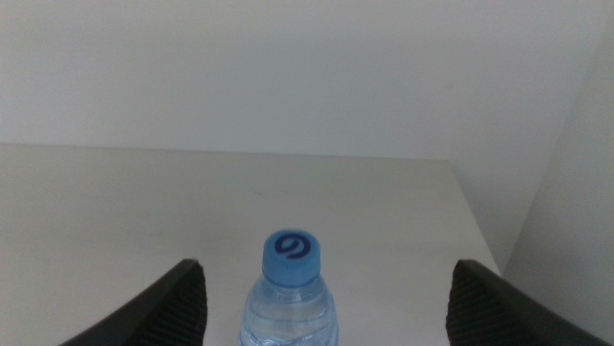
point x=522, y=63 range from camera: 54.3 cm
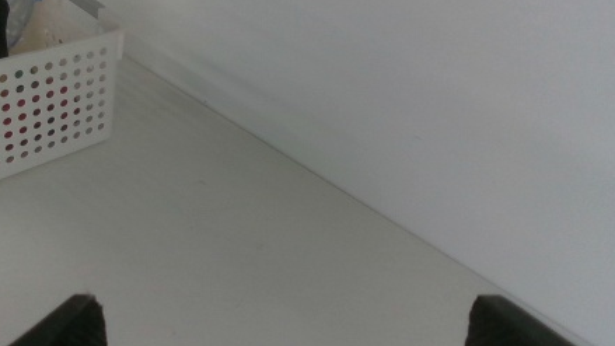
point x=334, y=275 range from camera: 63.8 cm
